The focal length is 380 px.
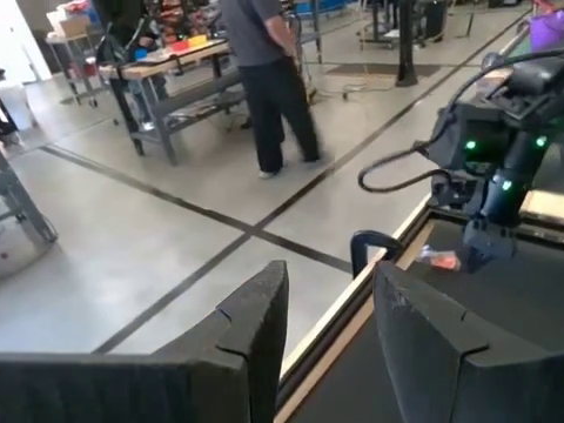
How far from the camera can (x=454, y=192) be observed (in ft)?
1.552

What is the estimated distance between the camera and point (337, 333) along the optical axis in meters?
0.576

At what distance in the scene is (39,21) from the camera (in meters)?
5.606

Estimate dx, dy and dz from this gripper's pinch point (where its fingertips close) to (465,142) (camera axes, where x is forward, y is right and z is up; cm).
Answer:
(29.7, 18.6, 9.5)

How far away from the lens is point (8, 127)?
4960mm

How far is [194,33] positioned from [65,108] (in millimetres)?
3225

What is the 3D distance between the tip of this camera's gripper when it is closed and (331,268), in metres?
1.905

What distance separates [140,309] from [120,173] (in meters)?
1.975

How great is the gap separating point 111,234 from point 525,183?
2719 mm

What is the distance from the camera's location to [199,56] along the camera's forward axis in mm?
3321

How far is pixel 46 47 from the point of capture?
582.0 cm

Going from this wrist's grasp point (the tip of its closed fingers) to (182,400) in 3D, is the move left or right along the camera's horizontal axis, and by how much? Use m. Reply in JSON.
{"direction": "left", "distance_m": 0.024}

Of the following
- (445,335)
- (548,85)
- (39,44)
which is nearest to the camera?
(445,335)

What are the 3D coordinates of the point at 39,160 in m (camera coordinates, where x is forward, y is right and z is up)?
(4.297, -2.673, 0.563)

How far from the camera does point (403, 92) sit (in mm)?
4014

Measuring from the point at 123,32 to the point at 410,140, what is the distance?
8.734 ft

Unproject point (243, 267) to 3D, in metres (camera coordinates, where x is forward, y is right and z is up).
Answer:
(2.128, -0.209, -0.311)

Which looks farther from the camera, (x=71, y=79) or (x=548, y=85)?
(x=71, y=79)

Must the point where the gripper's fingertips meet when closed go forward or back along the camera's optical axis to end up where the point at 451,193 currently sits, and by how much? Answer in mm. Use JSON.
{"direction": "forward", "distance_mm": 366}

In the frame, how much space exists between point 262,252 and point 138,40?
2.386 m

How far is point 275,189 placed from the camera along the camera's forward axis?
2.814 m

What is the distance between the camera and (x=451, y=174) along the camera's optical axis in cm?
48.1

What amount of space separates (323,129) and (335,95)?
0.997 m

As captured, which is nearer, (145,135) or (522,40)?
(522,40)

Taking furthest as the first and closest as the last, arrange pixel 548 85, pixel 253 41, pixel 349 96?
pixel 349 96
pixel 253 41
pixel 548 85

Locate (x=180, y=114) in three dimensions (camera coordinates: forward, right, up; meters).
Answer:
(3.731, -0.978, 0.936)

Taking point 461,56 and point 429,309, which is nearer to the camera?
point 429,309
